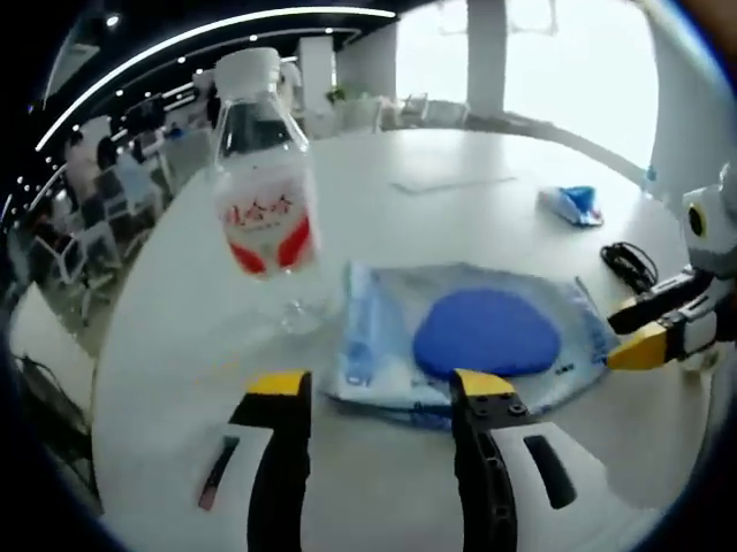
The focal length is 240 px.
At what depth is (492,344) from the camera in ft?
0.461

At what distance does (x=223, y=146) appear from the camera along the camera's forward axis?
0.274 feet

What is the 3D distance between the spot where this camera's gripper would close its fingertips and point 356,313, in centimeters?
3.5

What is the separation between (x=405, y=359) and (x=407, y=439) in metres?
0.049

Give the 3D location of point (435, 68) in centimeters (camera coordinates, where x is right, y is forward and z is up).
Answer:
(84.3, 257.8, 293.7)

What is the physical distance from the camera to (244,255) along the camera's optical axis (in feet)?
0.361

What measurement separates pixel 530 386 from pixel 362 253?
186 mm

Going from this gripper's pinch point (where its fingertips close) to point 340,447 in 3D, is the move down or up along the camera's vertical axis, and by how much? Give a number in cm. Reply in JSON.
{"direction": "down", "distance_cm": 4.5}

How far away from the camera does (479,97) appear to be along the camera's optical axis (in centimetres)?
222.8

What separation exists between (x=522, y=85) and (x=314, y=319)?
294.1 centimetres

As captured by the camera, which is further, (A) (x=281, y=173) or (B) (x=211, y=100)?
(B) (x=211, y=100)

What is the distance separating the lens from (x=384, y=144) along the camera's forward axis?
25.45 inches

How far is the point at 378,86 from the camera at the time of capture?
3.863 metres

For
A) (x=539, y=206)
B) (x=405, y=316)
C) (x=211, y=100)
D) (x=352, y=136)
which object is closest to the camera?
(x=405, y=316)

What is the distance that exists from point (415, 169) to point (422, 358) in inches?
15.74

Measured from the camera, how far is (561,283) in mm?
176

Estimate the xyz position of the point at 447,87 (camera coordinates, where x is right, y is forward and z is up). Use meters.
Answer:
(0.963, 2.594, 2.527)

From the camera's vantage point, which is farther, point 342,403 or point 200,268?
point 200,268

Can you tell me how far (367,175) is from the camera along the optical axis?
419 mm

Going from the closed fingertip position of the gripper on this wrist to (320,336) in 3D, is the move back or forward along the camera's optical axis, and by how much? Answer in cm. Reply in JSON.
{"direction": "forward", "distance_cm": 3.9}

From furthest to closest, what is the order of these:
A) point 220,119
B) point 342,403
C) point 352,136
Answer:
point 352,136, point 342,403, point 220,119

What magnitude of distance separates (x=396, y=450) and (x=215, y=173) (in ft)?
0.540

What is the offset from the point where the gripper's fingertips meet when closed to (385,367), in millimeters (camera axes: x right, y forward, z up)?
(7, 8, -5)

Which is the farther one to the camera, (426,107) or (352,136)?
(426,107)

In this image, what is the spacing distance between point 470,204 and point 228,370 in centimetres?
34.6

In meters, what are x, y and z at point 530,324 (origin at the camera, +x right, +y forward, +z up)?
(0.111, 0.151, -0.040)

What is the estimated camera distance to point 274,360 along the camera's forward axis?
147 mm
